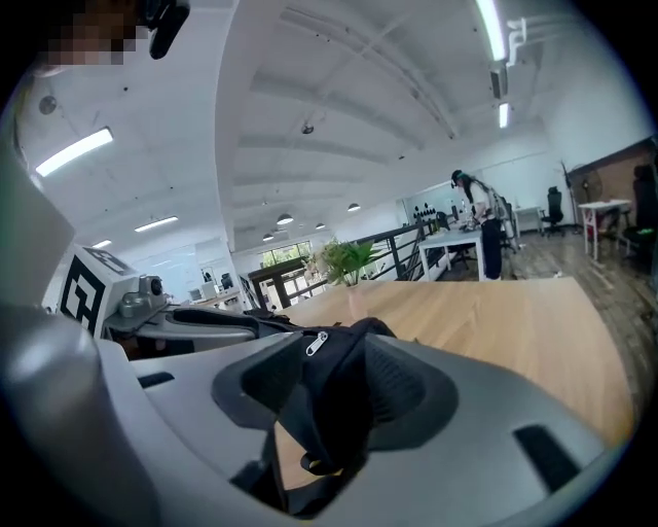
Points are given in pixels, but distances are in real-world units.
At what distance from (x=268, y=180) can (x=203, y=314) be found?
5.179 meters

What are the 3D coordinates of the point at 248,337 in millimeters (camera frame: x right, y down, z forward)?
(-75, 70, 123)

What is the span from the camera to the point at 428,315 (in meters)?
0.415

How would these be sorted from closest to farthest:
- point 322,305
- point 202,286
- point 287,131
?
point 322,305 → point 202,286 → point 287,131

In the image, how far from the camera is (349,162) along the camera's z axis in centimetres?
463.8

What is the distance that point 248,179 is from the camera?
3.893 meters

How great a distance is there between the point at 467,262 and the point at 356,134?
390.3cm

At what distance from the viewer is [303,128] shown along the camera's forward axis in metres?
1.950

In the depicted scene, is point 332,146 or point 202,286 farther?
point 332,146

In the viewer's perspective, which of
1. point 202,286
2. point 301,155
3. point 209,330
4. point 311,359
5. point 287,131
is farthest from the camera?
point 301,155

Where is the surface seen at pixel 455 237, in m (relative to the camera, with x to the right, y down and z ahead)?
(1.573, -0.281, 1.633)

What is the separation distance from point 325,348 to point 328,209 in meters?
6.950

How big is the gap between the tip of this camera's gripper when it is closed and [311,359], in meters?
0.058

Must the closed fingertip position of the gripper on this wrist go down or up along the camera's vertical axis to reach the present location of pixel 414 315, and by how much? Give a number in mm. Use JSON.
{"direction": "down", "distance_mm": 124}

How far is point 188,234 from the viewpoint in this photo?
361.6 cm

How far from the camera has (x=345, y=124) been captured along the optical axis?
2837 millimetres

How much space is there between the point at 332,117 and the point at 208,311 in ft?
12.701

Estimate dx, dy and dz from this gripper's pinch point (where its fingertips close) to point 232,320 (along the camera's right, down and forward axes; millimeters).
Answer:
(-94, 10, 32)

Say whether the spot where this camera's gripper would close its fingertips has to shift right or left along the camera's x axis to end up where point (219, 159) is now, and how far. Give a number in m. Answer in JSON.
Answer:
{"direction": "left", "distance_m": 1.046}

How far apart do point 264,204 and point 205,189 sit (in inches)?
77.12

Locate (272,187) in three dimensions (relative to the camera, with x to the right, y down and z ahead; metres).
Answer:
(-1.878, -2.331, 4.614)

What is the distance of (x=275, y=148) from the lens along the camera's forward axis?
3.126 metres

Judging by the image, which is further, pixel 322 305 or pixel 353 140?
pixel 353 140

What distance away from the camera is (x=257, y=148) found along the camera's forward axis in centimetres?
291.5

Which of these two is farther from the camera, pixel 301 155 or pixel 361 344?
pixel 301 155

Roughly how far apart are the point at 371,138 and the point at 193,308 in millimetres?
4957

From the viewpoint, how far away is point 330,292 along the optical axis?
950 mm
